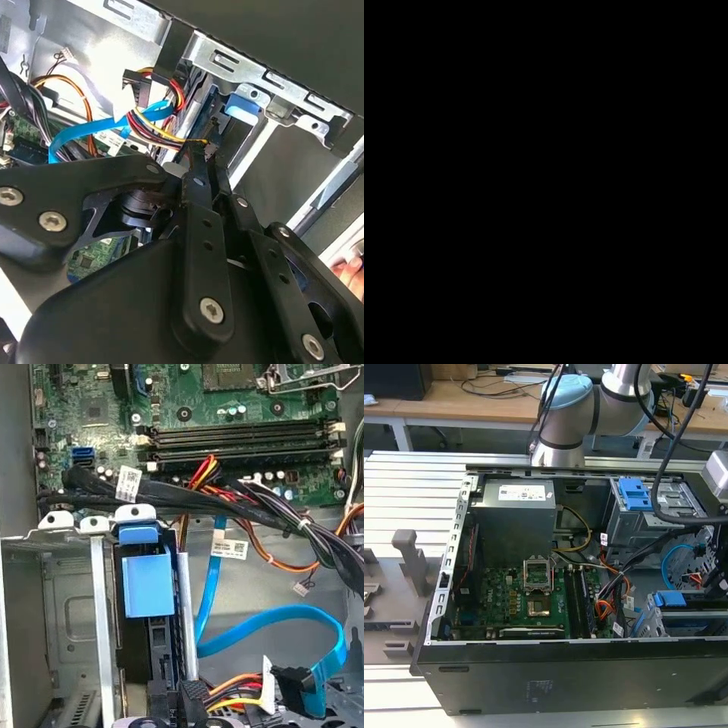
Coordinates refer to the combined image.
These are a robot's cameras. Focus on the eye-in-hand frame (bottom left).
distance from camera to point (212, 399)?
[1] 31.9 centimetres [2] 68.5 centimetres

[1] 31.9 centimetres

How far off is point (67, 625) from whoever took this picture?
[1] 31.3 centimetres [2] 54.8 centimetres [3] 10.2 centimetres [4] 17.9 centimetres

[1] 31.3 centimetres

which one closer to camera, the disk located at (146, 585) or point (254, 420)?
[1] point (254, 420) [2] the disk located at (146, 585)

[2] the disk located at (146, 585)

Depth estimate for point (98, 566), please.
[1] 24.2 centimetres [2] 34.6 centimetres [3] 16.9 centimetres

[3] 16.9 centimetres

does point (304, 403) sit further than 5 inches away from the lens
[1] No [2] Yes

[2] Yes

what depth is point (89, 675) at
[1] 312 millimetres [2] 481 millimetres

[1] 312 millimetres

